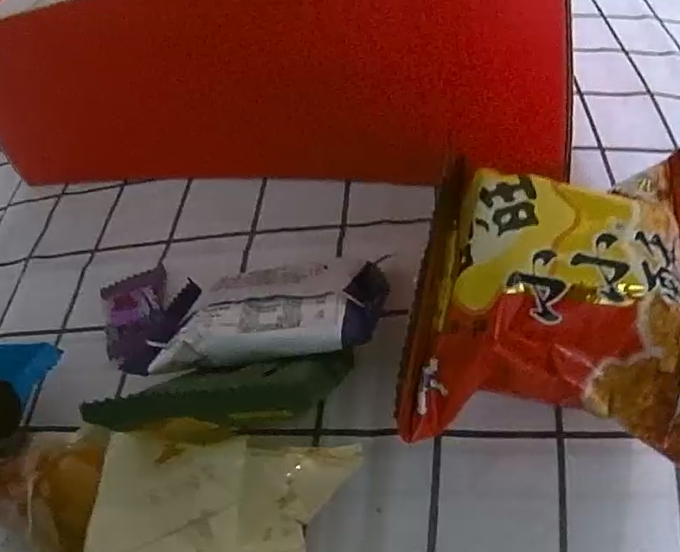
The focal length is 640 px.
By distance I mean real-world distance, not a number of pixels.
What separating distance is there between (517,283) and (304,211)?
0.432ft

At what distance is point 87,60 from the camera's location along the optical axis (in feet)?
0.805

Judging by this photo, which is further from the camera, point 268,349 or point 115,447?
point 268,349

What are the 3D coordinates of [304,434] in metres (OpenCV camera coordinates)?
(-0.011, 0.049, 0.195)

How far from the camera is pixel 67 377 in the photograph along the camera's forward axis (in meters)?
0.229

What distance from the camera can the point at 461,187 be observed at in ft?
0.639

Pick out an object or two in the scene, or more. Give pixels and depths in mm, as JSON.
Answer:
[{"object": "dark green packet", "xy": [230, 394], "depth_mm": 158}, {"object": "pale yellow pastry packet", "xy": [197, 545], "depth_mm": 132}, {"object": "red-yellow chip bag", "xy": [569, 311], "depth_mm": 151}, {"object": "white-and-navy packet", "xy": [274, 329], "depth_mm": 183}]

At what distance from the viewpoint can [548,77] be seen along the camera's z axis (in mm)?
206

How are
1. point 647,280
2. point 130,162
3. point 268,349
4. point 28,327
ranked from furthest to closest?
point 130,162 → point 28,327 → point 268,349 → point 647,280

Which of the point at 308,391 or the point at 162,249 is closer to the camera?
the point at 308,391

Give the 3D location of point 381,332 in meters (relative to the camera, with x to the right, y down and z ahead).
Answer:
(0.014, 0.019, 0.218)

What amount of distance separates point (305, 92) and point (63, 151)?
0.453 feet

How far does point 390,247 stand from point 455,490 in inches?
3.95

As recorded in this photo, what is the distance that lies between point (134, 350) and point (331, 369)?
3.57 inches

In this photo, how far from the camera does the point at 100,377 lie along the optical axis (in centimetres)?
22.6

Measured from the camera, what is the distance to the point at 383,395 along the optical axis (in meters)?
0.201

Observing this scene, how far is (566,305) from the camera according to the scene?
151 mm

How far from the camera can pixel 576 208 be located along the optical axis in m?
0.159
